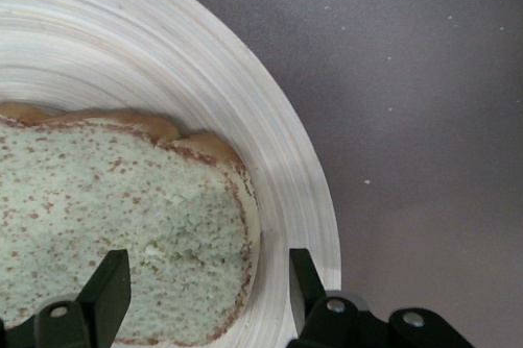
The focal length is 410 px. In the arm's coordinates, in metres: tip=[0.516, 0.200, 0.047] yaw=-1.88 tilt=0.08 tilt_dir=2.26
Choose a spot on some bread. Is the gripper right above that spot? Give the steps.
Bread: pixel (86, 201)
Spot straight below the gripper: (211, 251)
Error right in the picture ≈ -0.054 m
Error up in the picture ≈ 0.023 m
Picture right, in the arm's axes = (cos(yaw), sin(yaw)) = (cos(-1.88), sin(-1.88)) = (-0.304, -0.953)
Picture up, in the arm's axes = (-sin(yaw), cos(yaw)) = (0.953, -0.304)
Move = error right × picture right + error up × picture up = -0.054 × (-0.304, -0.953) + 0.023 × (0.953, -0.304) = (0.038, 0.044) m
Goal = tip + move = (0.516, 0.200) + (0.038, 0.044) = (0.554, 0.244) m
Distance to move = √(0.038² + 0.044²) = 0.058 m
Lined up (within 0.02 m)? 0.058 ≥ 0.02, so no
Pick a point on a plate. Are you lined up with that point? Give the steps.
Plate: pixel (107, 23)
Spot straight below the gripper: (211, 251)
Error right in the picture ≈ -0.040 m
Error up in the picture ≈ 0.098 m
Picture right, in the arm's axes = (cos(yaw), sin(yaw)) = (cos(-1.88), sin(-1.88)) = (-0.304, -0.953)
Picture up, in the arm's axes = (-sin(yaw), cos(yaw)) = (0.953, -0.304)
Move = error right × picture right + error up × picture up = -0.040 × (-0.304, -0.953) + 0.098 × (0.953, -0.304) = (0.106, 0.008) m
Goal = tip + move = (0.516, 0.200) + (0.106, 0.008) = (0.622, 0.208) m
Distance to move = √(0.106² + 0.008²) = 0.106 m
Lined up (within 0.02 m)? 0.106 ≥ 0.02, so no
